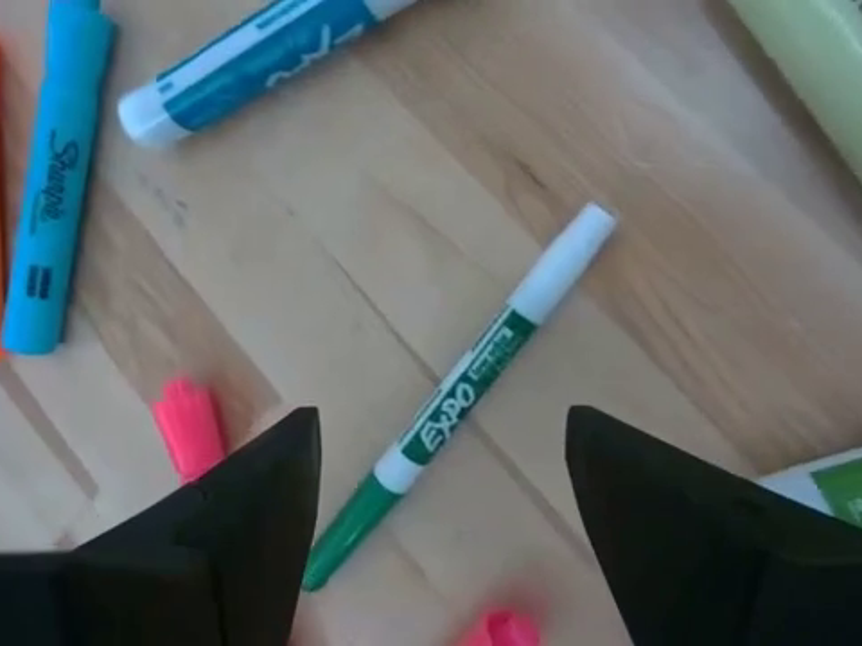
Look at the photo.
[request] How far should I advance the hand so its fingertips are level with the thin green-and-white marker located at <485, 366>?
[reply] Approx. 3.6 centimeters
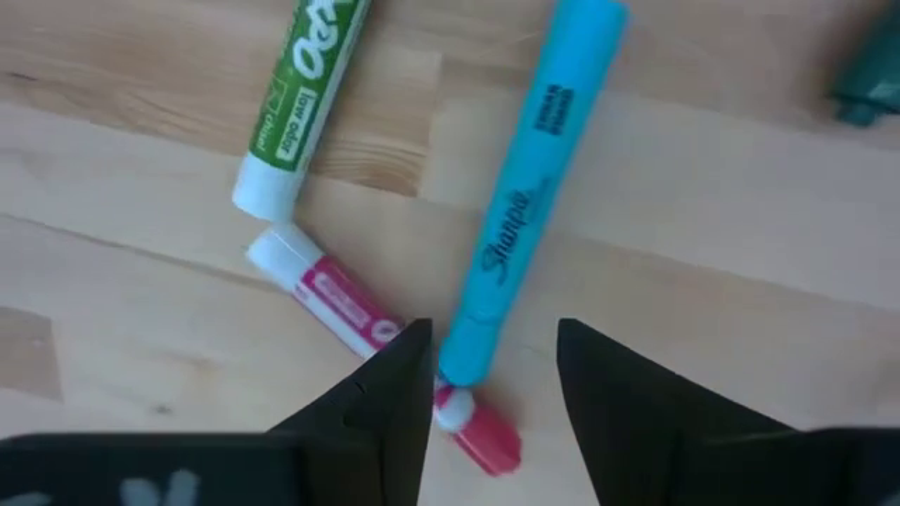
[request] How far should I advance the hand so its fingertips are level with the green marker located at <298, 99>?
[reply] Approx. 3.0 centimeters
